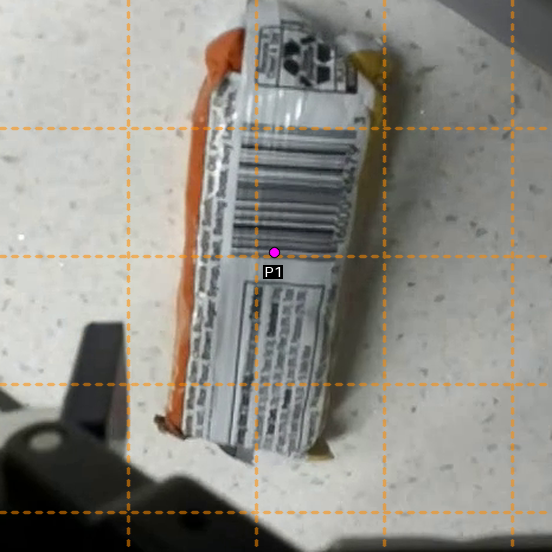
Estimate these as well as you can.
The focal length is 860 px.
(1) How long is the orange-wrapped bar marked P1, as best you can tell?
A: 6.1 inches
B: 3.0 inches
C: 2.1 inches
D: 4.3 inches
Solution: D: 4.3 inches
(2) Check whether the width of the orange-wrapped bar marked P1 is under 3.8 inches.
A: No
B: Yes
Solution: B: Yes
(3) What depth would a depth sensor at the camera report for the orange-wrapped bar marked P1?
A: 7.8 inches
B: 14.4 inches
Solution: A: 7.8 inches
